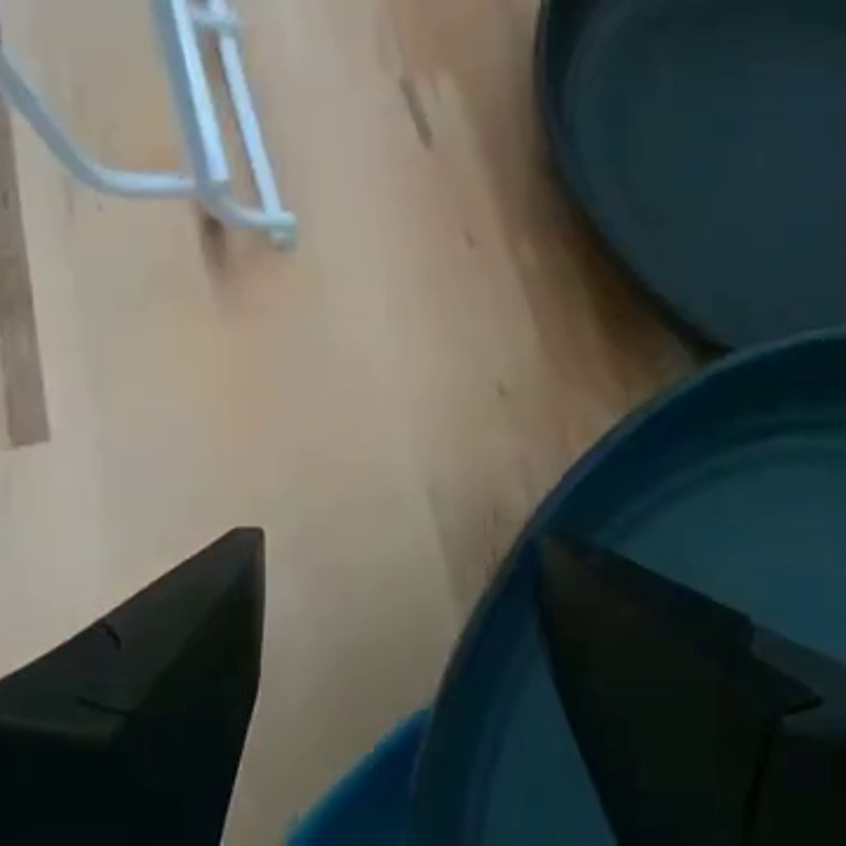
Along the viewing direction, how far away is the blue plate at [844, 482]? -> 0.149 m
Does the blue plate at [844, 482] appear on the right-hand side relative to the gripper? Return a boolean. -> true
